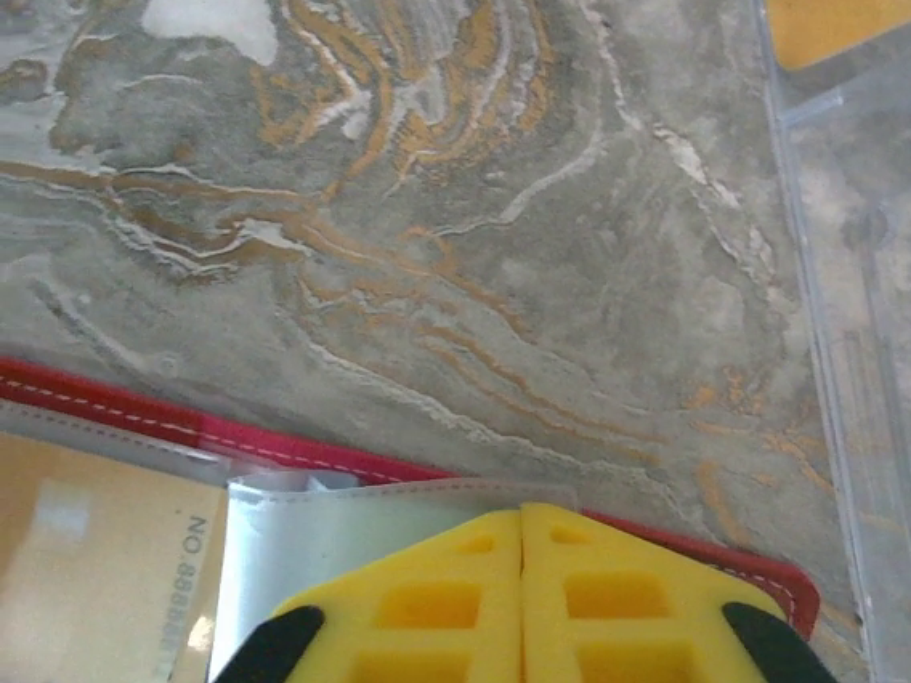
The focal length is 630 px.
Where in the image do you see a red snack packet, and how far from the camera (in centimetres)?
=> This photo doesn't show any red snack packet.
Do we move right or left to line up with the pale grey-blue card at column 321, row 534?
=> left
